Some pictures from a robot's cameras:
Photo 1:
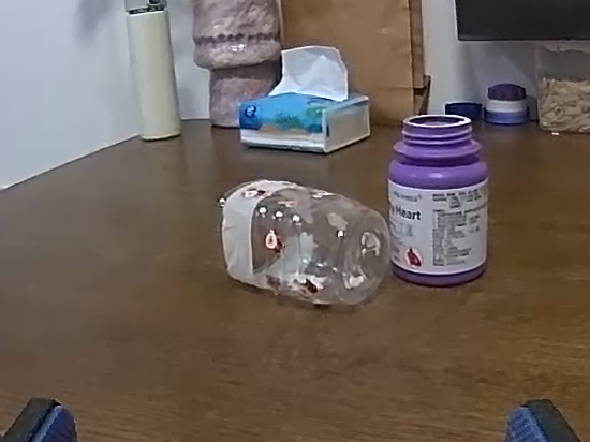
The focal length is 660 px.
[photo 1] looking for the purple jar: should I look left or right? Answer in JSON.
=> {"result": "right"}
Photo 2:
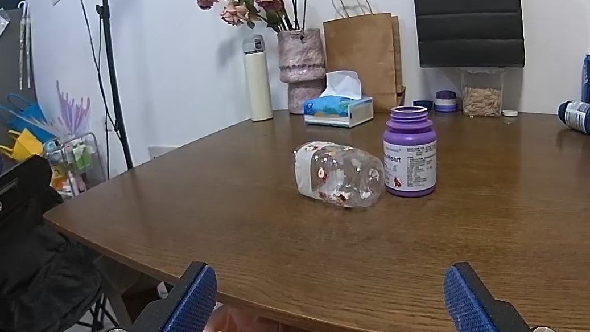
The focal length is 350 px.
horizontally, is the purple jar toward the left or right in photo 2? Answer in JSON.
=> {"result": "right"}
